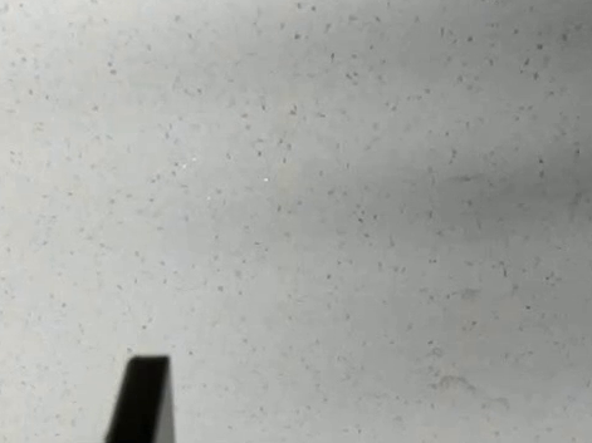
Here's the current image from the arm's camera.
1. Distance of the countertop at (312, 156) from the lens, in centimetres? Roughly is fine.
About 51 centimetres from the camera.
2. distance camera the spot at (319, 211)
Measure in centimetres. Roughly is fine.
Maybe 52 centimetres.
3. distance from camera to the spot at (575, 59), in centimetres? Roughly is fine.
Approximately 48 centimetres.
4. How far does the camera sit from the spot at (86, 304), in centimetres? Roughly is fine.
Maybe 56 centimetres.
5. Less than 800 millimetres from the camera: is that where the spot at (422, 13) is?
Yes
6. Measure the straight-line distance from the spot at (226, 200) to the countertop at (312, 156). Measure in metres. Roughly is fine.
Best guess: 0.06 metres.
